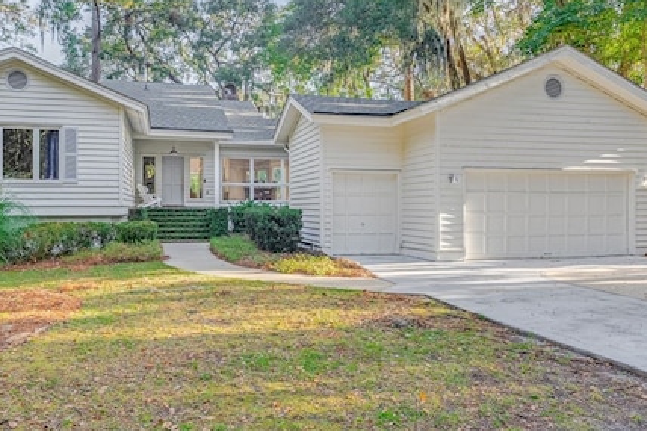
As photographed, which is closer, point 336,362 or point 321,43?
point 336,362

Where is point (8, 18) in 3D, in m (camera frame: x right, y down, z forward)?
(-13.33, -8.31, 21.90)

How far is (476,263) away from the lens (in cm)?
1105

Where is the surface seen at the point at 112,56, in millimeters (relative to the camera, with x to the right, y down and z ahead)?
(-11746, -8839, 29225)

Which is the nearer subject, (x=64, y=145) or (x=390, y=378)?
(x=390, y=378)

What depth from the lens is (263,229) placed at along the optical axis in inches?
456

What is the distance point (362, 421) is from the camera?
10.3ft

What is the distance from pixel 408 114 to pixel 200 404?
9344 mm

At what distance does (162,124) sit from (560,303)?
12.3 meters

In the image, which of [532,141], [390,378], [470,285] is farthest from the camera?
[532,141]

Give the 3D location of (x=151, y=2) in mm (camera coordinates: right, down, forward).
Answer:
(-9153, -11363, 28057)

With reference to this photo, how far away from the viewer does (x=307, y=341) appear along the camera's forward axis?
4.78 meters

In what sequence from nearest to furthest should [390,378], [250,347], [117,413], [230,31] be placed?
[117,413], [390,378], [250,347], [230,31]

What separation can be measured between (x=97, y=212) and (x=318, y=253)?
5.54m

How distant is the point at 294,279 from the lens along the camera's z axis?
8.56m

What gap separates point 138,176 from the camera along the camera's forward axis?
17.3 metres

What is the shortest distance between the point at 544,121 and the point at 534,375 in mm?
9247

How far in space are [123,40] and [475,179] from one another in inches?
944

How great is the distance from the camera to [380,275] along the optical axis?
9.10 metres

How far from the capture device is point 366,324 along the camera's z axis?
548 cm

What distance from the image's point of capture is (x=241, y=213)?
1466 centimetres

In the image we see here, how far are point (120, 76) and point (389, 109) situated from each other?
72.0 feet

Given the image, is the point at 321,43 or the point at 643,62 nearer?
the point at 643,62
